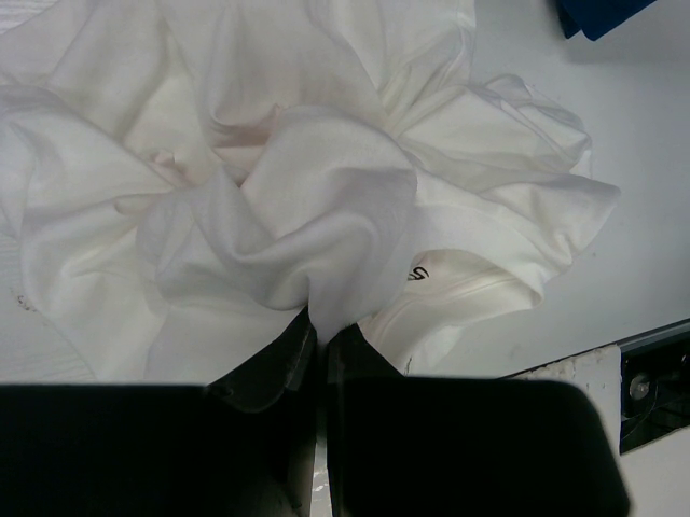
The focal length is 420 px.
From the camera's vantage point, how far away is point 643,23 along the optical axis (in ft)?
1.220

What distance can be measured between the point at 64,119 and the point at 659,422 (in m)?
0.608

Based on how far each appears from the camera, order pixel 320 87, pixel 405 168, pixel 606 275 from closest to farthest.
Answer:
pixel 405 168, pixel 320 87, pixel 606 275

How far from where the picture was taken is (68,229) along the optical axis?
21.5cm

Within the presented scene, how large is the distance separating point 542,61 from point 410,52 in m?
0.134

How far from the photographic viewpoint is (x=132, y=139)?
25.3cm

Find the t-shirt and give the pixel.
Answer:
(313, 215)

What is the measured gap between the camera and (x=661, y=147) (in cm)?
40.2

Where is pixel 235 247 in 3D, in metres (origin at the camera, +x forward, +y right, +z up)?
(0.173, -0.043, 0.007)

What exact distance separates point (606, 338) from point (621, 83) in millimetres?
240

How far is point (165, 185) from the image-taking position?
0.766 ft

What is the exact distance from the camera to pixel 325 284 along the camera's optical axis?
130mm

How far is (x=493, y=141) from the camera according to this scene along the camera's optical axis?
0.263 m

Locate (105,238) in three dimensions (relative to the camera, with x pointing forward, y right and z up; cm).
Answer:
(22.4, -12.6, 1.4)

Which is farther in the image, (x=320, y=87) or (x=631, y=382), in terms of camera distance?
(x=631, y=382)

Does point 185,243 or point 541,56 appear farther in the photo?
point 541,56

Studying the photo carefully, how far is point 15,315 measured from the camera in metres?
0.246

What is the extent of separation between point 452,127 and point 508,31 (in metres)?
0.135
